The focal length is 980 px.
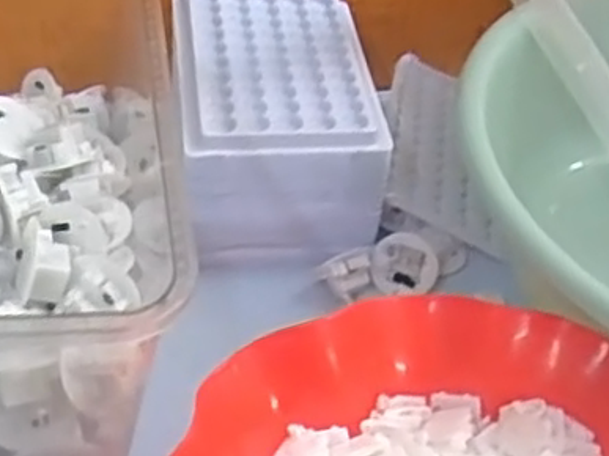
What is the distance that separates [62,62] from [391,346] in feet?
0.885

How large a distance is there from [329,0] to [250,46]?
0.064 metres

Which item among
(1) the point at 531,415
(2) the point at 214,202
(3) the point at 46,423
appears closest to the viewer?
(3) the point at 46,423

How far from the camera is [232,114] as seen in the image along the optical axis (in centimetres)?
45.3

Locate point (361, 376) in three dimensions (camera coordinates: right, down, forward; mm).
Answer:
(23, 59, 391)

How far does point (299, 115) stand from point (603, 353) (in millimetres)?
171

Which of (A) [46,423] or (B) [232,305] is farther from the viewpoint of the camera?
(B) [232,305]

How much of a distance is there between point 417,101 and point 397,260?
4.15 inches

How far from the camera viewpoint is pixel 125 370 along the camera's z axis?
31.6 cm

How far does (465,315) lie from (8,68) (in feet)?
0.991

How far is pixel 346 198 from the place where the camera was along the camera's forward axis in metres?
0.478

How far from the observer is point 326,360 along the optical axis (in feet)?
1.271

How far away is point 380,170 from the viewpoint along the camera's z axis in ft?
1.527

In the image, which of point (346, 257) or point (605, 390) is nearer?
point (605, 390)

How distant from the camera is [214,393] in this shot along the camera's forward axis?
14.07 inches

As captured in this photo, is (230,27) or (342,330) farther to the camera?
(230,27)

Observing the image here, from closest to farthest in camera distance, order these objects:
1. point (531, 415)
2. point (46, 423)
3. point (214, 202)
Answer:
point (46, 423) → point (531, 415) → point (214, 202)

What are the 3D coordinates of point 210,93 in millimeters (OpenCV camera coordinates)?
(-45, -64, 462)

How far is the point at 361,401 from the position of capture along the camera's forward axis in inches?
15.41

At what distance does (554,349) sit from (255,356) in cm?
12.2

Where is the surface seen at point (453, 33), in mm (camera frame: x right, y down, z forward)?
(90, -117, 590)

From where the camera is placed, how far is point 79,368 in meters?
0.314

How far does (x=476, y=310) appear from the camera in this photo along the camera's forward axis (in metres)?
0.395
